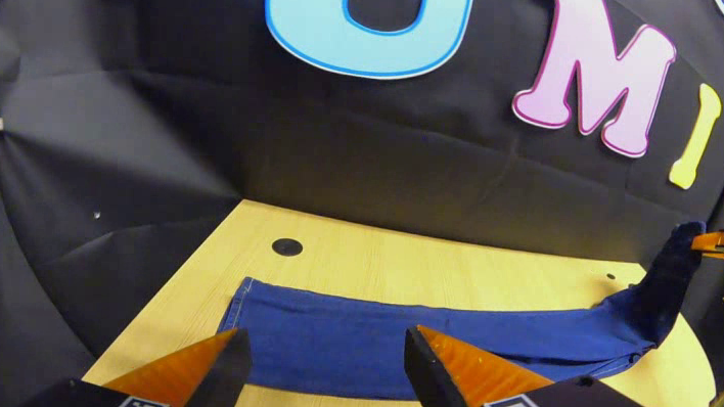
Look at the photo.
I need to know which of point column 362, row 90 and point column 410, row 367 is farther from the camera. point column 362, row 90
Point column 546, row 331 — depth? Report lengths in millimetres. 408
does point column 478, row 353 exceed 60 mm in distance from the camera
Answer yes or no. yes
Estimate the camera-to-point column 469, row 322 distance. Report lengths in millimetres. 416
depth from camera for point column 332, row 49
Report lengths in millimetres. 392
